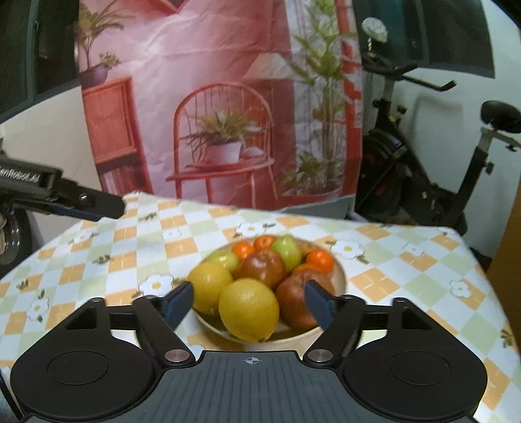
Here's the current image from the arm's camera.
Quick check: width of the large yellow citrus fruit seen at (x=248, y=306)?
0.056 metres
What's the z-distance of the large yellow citrus fruit seen at (x=248, y=306) from the camera?
0.201 metres
